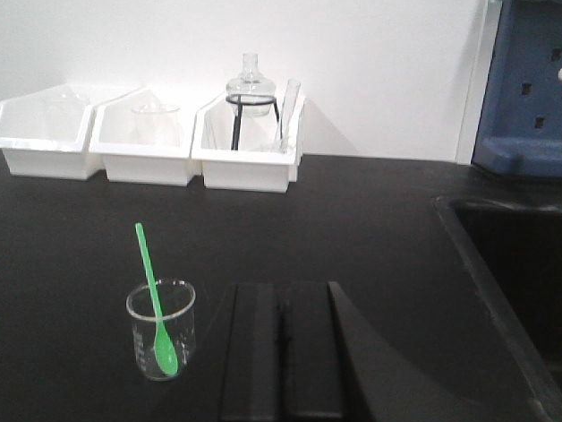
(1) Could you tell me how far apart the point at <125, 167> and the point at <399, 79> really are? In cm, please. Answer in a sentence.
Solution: The direct distance between the point at <125, 167> and the point at <399, 79> works out to 50.0cm.
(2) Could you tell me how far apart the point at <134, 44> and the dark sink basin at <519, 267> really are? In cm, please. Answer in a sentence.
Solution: The direct distance between the point at <134, 44> and the dark sink basin at <519, 267> works out to 76.5cm.
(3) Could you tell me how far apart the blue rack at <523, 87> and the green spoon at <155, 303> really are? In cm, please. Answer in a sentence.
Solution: The direct distance between the blue rack at <523, 87> and the green spoon at <155, 303> works out to 71.4cm.
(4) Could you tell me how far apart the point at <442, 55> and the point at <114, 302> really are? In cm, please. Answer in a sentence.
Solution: The direct distance between the point at <442, 55> and the point at <114, 302> works out to 67.0cm.
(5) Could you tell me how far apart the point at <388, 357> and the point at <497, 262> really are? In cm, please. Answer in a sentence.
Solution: The direct distance between the point at <388, 357> and the point at <497, 262> works out to 67.6cm.
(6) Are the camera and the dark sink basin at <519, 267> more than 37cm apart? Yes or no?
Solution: Yes.
